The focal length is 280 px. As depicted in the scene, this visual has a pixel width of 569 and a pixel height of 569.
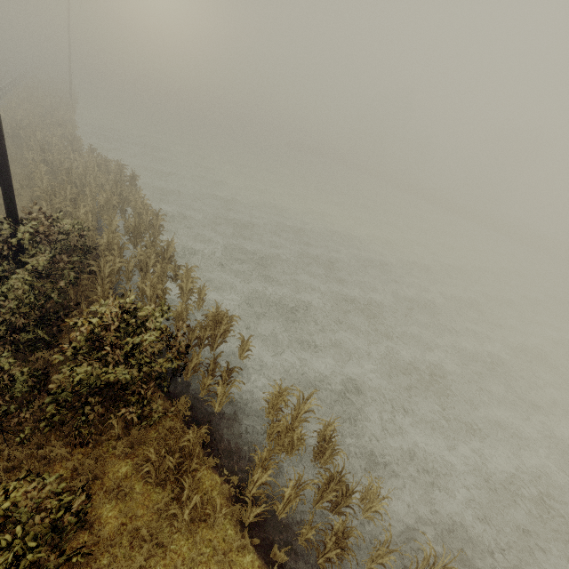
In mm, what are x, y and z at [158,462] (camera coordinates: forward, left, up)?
(6438, 2847, -4033)

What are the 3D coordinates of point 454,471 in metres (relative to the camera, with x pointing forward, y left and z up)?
(9.55, -5.71, -6.28)

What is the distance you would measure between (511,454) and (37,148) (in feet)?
97.9

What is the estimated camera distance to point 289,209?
2867 centimetres

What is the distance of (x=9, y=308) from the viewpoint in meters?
7.29

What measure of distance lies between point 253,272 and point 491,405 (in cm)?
1318

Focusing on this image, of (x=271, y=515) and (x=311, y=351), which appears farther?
(x=311, y=351)

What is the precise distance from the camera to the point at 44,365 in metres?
7.82

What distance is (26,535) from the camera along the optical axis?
385cm

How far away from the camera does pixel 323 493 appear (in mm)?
7090

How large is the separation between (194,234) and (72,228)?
7.77 meters

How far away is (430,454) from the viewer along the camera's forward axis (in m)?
9.82

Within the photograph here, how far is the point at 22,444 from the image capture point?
6797mm

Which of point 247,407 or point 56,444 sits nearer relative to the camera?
point 56,444

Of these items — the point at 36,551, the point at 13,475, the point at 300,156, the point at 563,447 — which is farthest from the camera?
the point at 300,156

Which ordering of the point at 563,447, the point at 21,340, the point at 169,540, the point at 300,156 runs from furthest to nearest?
1. the point at 300,156
2. the point at 563,447
3. the point at 21,340
4. the point at 169,540

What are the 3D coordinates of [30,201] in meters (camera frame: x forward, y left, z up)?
(15.65, 13.96, 4.57)

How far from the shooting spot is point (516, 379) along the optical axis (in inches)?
591

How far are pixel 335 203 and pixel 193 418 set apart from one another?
33.6 meters

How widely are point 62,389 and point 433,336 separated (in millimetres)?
16638

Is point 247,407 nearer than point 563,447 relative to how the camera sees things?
Yes
